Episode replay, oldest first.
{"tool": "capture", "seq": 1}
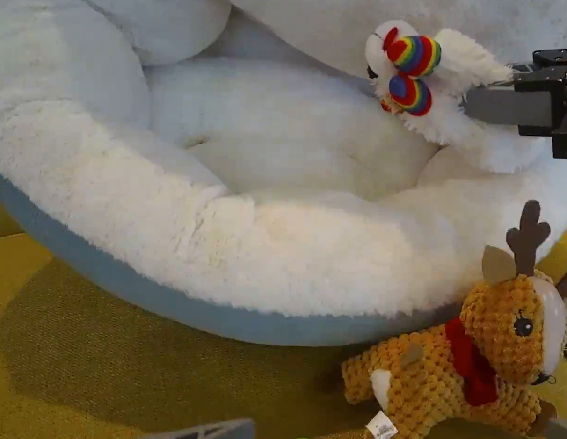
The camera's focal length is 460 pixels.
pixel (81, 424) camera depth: 0.286 m
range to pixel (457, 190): 0.349 m
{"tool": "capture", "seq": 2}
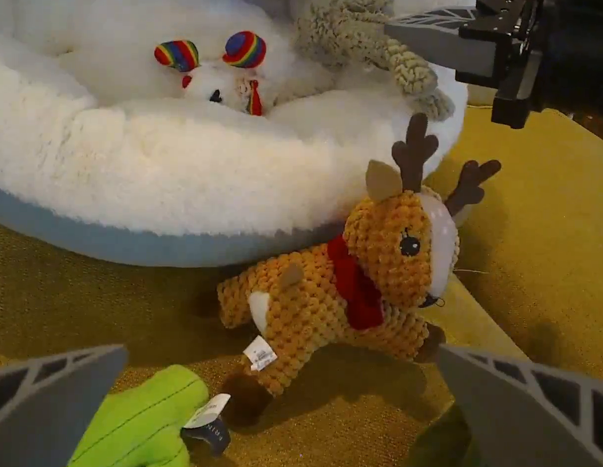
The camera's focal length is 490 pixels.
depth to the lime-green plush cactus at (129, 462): 0.209 m
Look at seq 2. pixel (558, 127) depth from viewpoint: 0.854 m
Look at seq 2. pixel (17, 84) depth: 0.247 m
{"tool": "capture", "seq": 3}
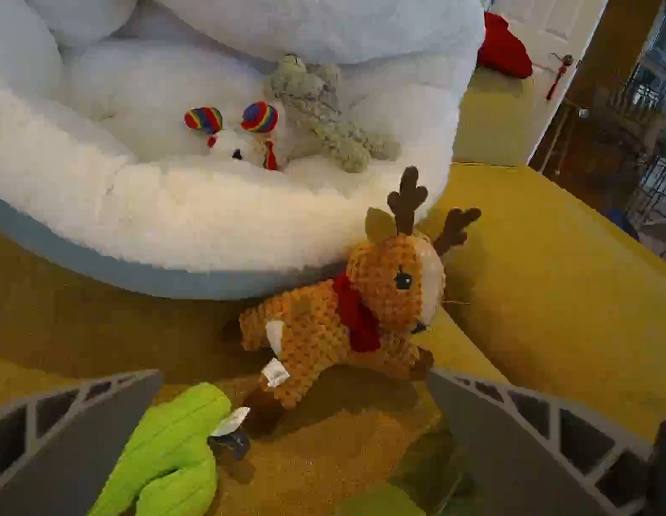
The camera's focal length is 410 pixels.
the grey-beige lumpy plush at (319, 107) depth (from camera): 0.357 m
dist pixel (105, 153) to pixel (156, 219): 0.063 m
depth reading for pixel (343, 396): 0.301 m
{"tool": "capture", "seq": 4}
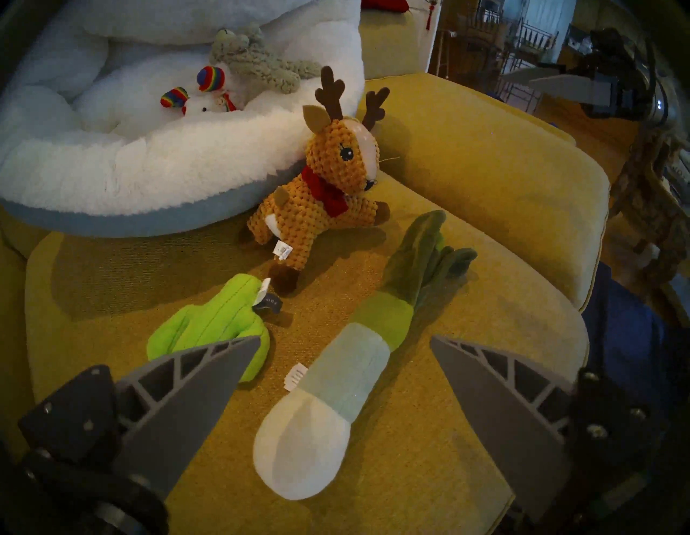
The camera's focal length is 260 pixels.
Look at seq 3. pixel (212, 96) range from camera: 0.423 m
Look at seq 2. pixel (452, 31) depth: 0.297 m
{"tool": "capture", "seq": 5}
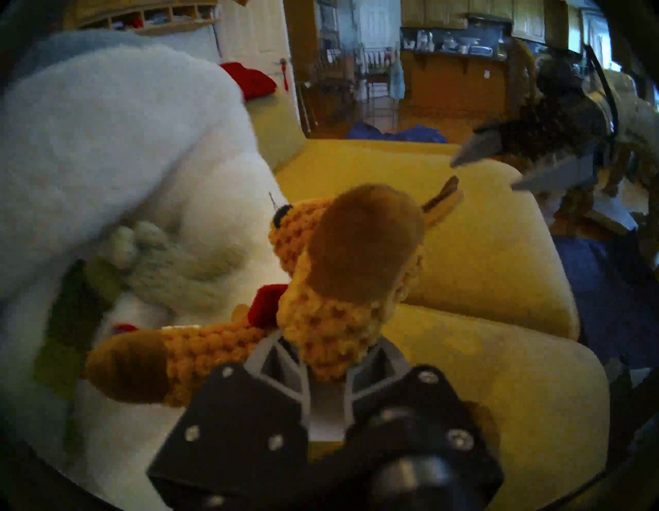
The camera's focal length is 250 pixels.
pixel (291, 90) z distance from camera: 2.263 m
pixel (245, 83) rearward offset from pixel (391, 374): 0.549 m
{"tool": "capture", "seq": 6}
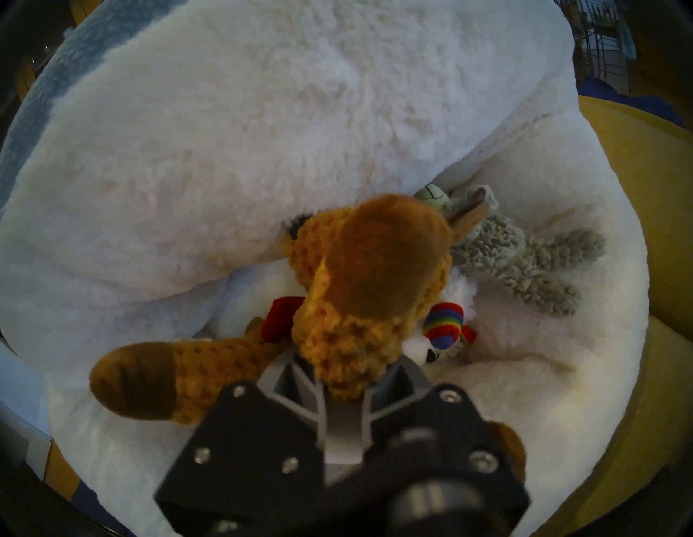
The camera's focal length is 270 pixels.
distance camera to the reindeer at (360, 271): 0.075 m
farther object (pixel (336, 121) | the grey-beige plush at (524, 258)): the grey-beige plush at (524, 258)
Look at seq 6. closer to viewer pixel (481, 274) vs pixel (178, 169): pixel (178, 169)
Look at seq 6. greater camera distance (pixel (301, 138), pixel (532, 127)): pixel (532, 127)
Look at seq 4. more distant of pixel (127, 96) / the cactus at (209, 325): pixel (127, 96)
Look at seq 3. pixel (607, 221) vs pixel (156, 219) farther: pixel (607, 221)
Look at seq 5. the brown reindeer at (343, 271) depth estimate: 0.081 m
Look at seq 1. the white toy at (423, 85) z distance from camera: 0.300 m
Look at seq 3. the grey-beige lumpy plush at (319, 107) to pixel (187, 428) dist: 0.276 m
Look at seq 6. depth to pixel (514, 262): 0.166 m
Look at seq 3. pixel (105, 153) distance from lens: 0.254 m
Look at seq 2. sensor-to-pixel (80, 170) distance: 0.242 m
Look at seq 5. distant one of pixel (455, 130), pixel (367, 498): pixel (455, 130)
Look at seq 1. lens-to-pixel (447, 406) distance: 0.245 m
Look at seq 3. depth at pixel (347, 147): 0.348 m
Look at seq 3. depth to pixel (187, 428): 0.217 m
